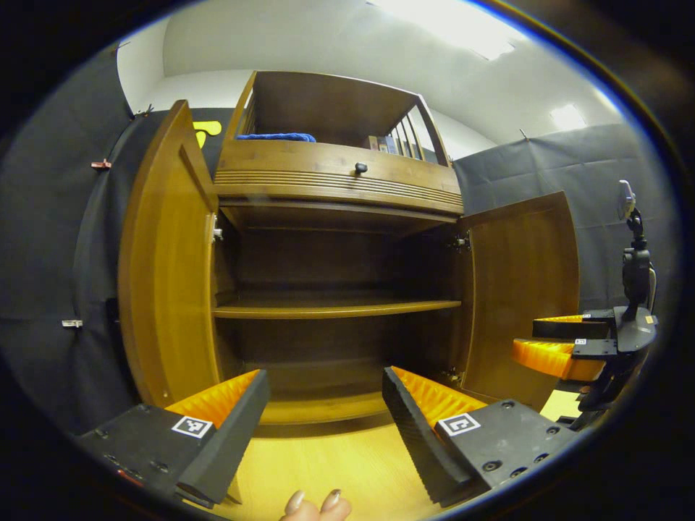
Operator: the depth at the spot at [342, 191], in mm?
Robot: Roughly 437 mm.
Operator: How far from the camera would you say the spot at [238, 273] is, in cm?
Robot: Roughly 68.3 cm.
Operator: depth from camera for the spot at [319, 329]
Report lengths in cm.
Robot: Roughly 78.1 cm.
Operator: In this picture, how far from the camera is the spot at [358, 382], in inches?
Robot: Roughly 25.6 in.
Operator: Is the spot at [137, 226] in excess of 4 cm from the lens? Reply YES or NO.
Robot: YES.
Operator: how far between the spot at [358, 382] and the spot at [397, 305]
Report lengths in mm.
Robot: Roughly 360 mm.
